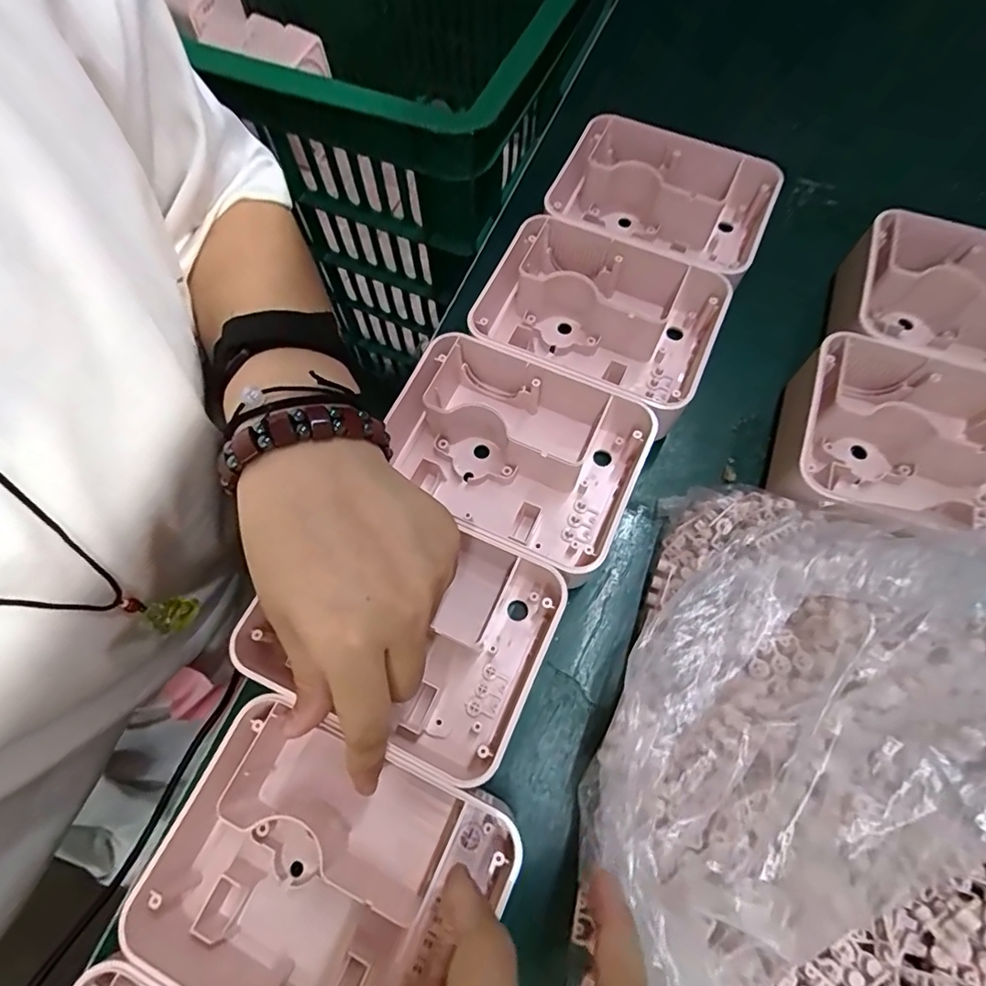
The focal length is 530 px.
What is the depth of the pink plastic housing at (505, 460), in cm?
28.1
